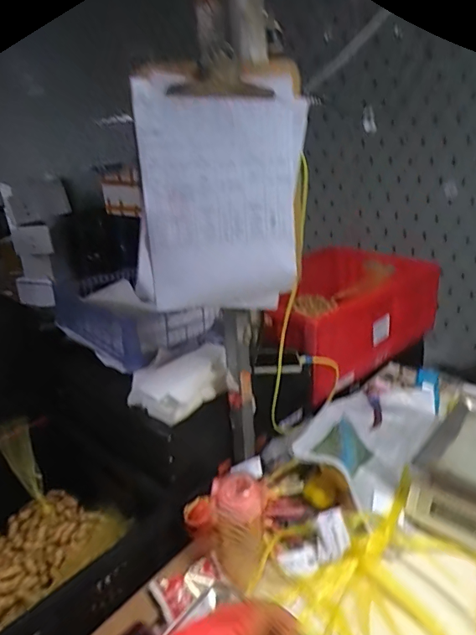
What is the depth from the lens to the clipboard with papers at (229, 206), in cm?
62.5
